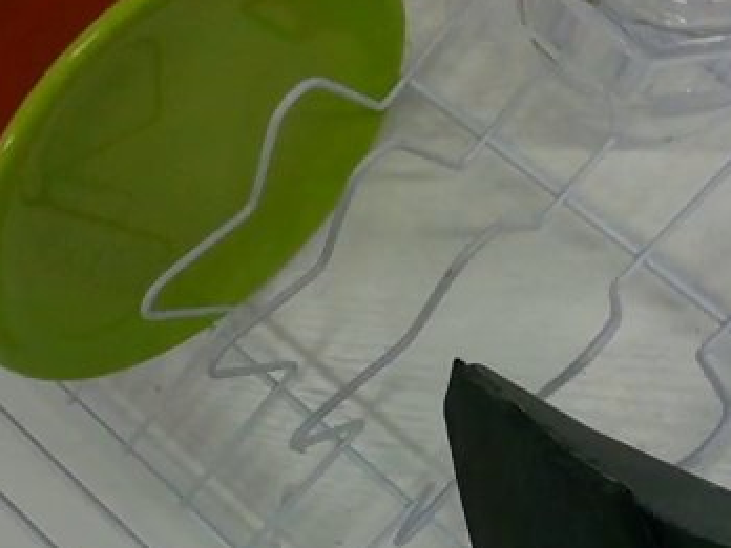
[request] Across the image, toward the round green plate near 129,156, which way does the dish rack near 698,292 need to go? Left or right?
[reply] left
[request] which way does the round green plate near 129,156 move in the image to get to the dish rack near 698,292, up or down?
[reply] down
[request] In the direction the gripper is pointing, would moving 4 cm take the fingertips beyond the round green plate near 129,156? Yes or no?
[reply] no
